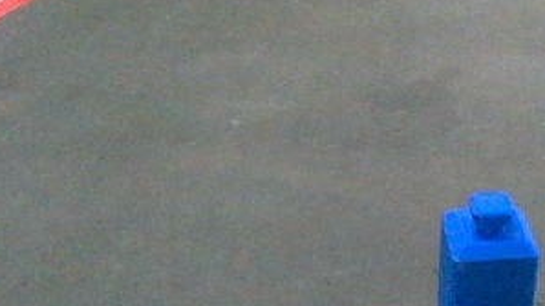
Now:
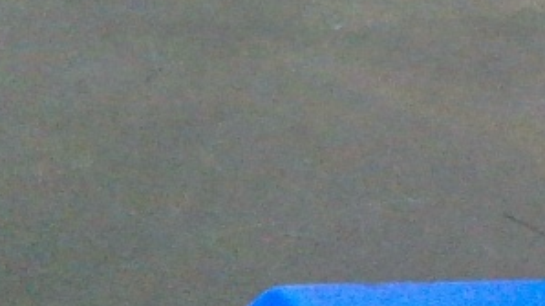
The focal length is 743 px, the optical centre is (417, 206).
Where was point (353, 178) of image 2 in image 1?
[273, 261]
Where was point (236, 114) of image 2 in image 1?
[142, 219]
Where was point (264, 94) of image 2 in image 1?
[168, 195]
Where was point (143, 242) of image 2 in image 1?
out of view
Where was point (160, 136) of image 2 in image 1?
[61, 253]
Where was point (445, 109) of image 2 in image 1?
[356, 181]
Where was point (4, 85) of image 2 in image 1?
out of view
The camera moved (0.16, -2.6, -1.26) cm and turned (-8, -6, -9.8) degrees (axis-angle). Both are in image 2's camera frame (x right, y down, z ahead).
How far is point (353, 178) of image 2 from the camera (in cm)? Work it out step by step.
Same point in image 1: (273, 261)
Lens distortion: small
Corrected for the turn = (273, 261) rotated by (8, 6, 9.8) degrees = (354, 139)
Disparity in y = 139 − 178 = -39 px
Pixels from centre = 139 − 206 = -67 px
Depth = (focal length × move down − pixels from centre × move ahead) ÷ disparity = (743 × (-2.6) − (-67) × (-1.26)) ÷ (-39) = (-1931.8 − 84.42) ÷ (-39) = -2016.22 ÷ (-39) = 51.7 cm
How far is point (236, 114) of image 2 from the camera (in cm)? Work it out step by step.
Same point in image 1: (142, 219)
Lens distortion: small
Corrected for the turn = (142, 219) rotated by (8, 6, 9.8) degrees = (235, 77)
Disparity in y = 77 − 114 = -37 px
Pixels from centre = 77 − 206 = -129 px
Depth = (focal length × move down − pixels from centre × move ahead) ÷ disparity = (743 × (-2.6) − (-129) × (-1.26)) ÷ (-37) = (-1931.8 − 162.54) ÷ (-37) = -2094.34 ÷ (-37) = 56.6 cm
